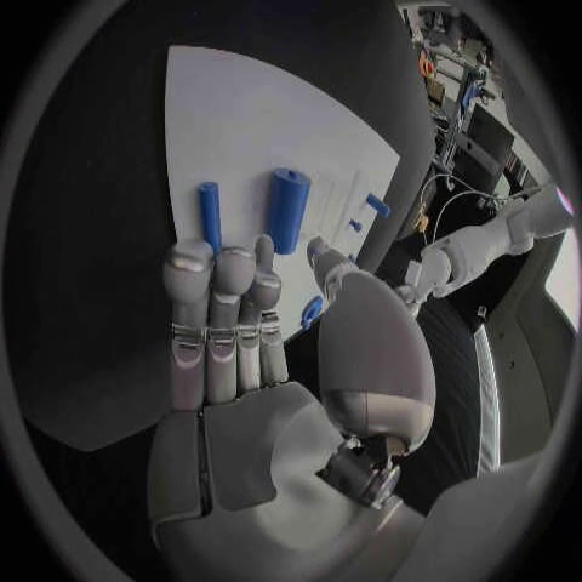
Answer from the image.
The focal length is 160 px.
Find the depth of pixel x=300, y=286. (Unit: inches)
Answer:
11.1 inches.
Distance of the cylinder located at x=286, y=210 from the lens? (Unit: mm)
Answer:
128 millimeters.
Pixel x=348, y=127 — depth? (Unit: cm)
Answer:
14.1 centimeters.
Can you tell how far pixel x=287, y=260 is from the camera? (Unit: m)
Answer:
0.213 meters.
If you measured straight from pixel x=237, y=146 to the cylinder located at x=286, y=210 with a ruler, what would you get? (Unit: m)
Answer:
0.057 meters.
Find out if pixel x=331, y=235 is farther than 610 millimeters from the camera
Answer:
No.
